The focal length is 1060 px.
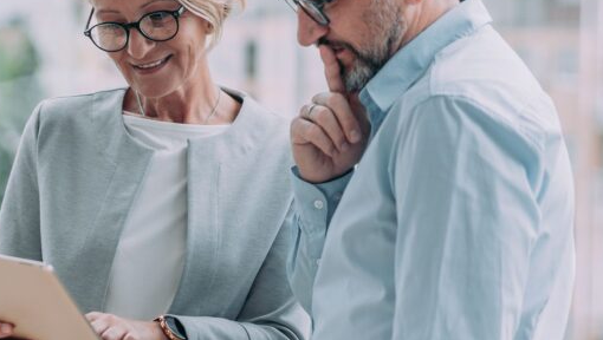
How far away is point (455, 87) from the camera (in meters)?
1.10

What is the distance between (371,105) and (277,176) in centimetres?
36

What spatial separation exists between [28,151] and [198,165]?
0.87 feet

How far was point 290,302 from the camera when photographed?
62.5 inches

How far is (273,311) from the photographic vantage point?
158 cm

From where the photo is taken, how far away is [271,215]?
1569 millimetres

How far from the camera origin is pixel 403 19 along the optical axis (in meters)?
1.23

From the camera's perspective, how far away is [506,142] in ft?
3.55

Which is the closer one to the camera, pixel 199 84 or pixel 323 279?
pixel 323 279

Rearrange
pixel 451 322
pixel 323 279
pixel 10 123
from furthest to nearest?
pixel 10 123 > pixel 323 279 > pixel 451 322

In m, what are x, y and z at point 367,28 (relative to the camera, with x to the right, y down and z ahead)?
(0.07, -0.16, 1.23)

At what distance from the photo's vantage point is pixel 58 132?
1561 mm

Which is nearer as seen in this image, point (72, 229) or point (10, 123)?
point (72, 229)

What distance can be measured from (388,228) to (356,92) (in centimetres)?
22

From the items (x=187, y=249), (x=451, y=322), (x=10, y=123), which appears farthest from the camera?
(x=10, y=123)

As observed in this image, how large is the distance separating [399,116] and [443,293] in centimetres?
21

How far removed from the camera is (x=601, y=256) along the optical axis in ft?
5.61

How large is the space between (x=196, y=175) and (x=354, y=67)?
1.17ft

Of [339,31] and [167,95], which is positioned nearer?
[339,31]

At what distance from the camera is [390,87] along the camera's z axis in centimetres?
122

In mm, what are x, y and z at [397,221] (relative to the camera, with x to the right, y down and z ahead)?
(101, 54, 1143)

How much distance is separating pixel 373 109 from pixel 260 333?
1.40 ft

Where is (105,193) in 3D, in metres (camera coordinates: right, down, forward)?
(-0.29, 0.03, 1.54)
